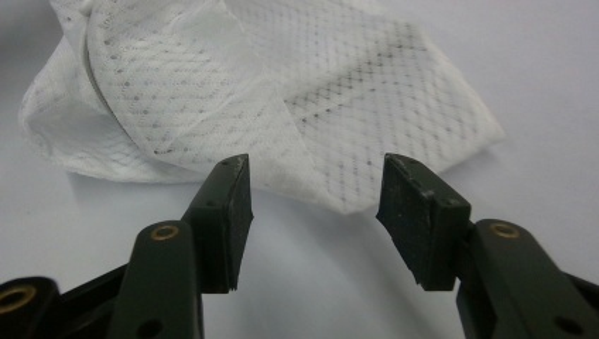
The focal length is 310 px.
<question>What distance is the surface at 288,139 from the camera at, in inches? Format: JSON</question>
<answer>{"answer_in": 5.6}</answer>
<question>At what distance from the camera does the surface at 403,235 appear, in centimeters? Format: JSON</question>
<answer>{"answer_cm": 8.3}</answer>
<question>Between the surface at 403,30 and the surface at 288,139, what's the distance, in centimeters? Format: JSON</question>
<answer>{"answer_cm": 10.2}</answer>
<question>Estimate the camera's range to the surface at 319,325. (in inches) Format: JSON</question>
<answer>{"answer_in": 4.6}</answer>
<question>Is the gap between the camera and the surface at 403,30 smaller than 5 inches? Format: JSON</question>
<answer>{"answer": false}</answer>
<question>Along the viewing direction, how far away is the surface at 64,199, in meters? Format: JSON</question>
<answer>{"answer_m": 0.170}</answer>
